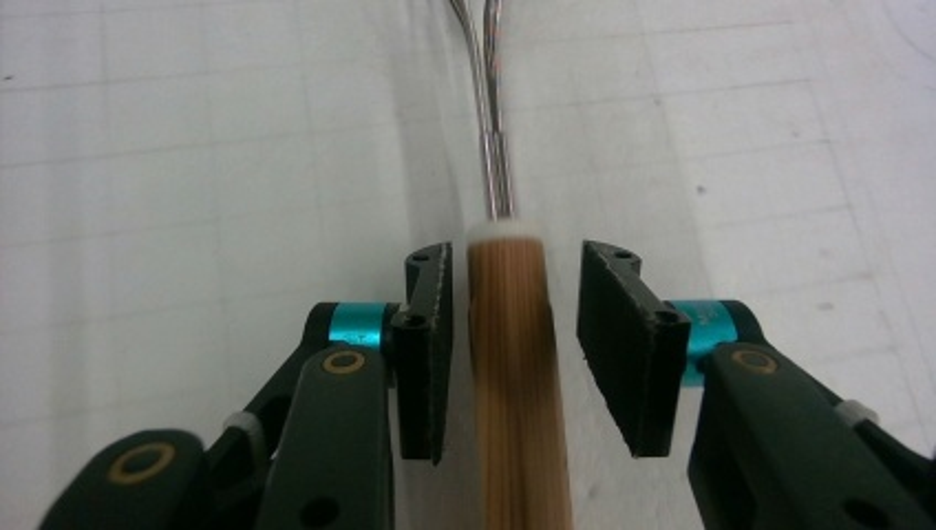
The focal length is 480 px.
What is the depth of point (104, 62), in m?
0.12
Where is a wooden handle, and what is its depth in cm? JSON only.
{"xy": [517, 398], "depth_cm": 8.6}
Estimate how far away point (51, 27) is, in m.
0.12
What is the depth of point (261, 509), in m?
0.04
